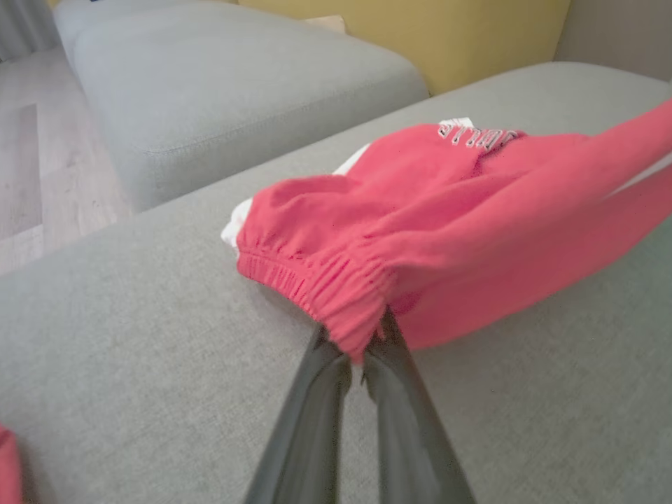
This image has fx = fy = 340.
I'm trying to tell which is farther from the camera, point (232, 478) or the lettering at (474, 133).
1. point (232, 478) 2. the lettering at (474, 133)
2.

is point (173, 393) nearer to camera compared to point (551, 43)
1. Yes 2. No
1.

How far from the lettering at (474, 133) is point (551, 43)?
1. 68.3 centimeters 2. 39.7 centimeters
1.

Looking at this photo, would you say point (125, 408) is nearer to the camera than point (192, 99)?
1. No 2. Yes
2.

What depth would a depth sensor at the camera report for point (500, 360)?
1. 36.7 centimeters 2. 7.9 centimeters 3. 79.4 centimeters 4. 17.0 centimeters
4.

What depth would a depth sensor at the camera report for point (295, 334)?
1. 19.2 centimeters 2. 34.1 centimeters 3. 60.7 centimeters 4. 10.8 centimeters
1.

